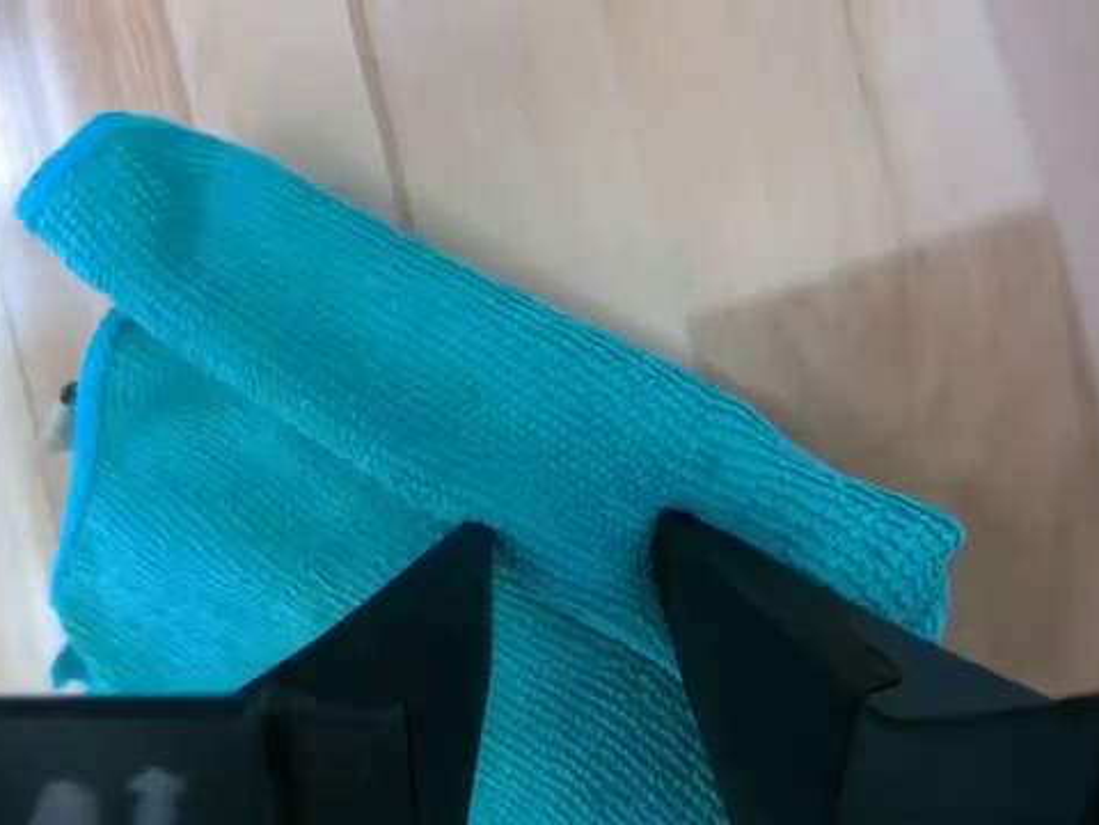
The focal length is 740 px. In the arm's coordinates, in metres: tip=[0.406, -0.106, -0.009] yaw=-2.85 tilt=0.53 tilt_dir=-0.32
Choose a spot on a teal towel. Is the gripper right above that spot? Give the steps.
Teal towel: pixel (456, 436)
Going straight down, the gripper lands at: (574, 549)
Offset right in the image ~ -0.013 m
Offset up in the image ~ 0.017 m
Image right, in the arm's axes = (cos(yaw), sin(yaw)) = (cos(-2.85), sin(-2.85)) = (-0.958, -0.287)
Image up, in the arm's axes = (-sin(yaw), cos(yaw)) = (0.287, -0.958)
Move = offset right * image right + offset up * image up = -0.013 * (-0.958, -0.287) + 0.017 * (0.287, -0.958) = (0.017, -0.013) m
Goal = tip + move = (0.406, -0.106) + (0.017, -0.013) = (0.423, -0.119) m
Distance to move = sqrt(0.017**2 + (-0.013)**2) = 0.021 m
Lined up (within 0.02 m)? 0.021 >= 0.02, so no
